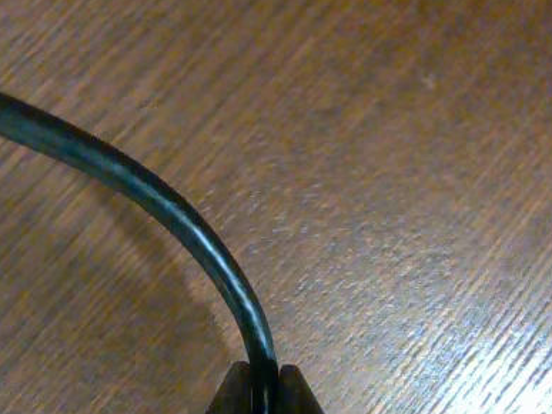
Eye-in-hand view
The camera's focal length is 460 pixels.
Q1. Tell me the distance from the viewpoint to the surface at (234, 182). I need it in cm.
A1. 11.6 cm.

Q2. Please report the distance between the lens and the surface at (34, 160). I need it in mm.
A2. 109 mm.

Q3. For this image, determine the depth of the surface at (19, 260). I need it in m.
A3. 0.107 m.

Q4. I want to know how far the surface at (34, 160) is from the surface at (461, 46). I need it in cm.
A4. 11.4 cm.

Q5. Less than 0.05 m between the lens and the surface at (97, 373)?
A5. No.

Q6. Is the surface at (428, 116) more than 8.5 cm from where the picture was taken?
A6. Yes.

